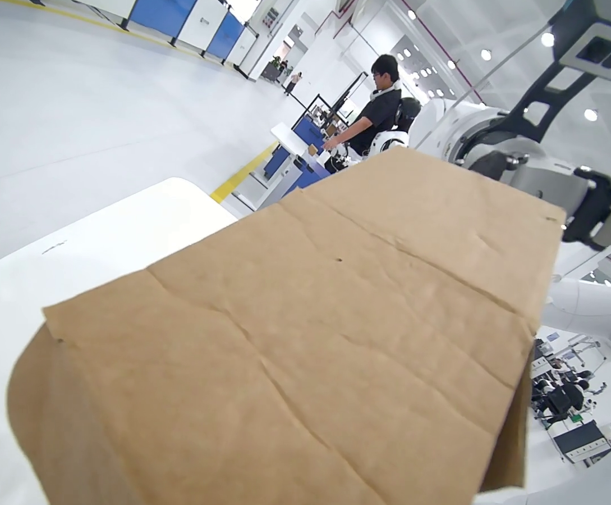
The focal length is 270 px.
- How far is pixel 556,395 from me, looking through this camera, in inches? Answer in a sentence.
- From the lens, pixel 556,395 is about 188.6in away.
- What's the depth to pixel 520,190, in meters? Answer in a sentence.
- In camera coordinates, pixel 520,190 has a depth of 0.181m.
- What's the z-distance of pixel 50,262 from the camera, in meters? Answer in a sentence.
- From where the picture was taken, pixel 50,262 is about 0.278m away.
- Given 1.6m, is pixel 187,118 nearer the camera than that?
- nope
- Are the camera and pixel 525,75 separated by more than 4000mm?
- yep
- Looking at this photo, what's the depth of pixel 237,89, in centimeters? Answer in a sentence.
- Seen from the camera, pixel 237,89 lies at a depth of 536.2cm.
